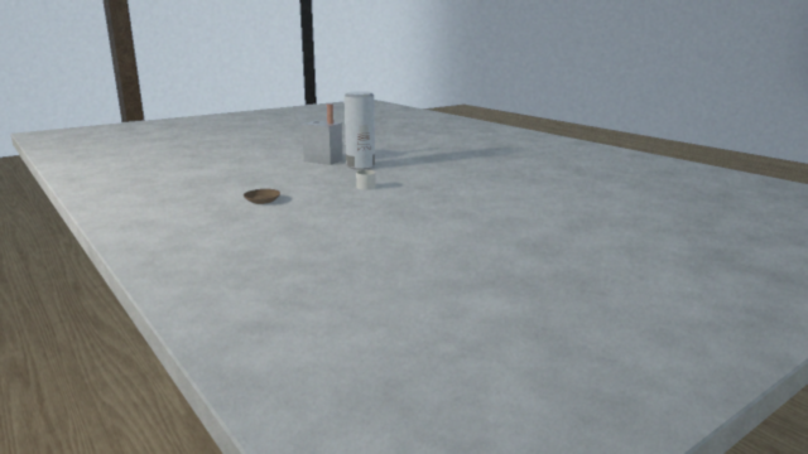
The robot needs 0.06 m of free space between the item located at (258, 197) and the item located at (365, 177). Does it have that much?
Yes
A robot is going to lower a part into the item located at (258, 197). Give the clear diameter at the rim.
0.05 m
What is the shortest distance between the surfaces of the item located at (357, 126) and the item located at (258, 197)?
0.20 m
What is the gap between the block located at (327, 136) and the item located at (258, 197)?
0.21 m
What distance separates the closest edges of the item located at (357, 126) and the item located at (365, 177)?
0.10 m
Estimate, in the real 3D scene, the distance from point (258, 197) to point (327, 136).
0.24 m
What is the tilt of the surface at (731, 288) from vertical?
90 deg
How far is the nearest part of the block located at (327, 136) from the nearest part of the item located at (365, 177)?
0.15 m
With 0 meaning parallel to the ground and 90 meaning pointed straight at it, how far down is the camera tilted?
20 deg
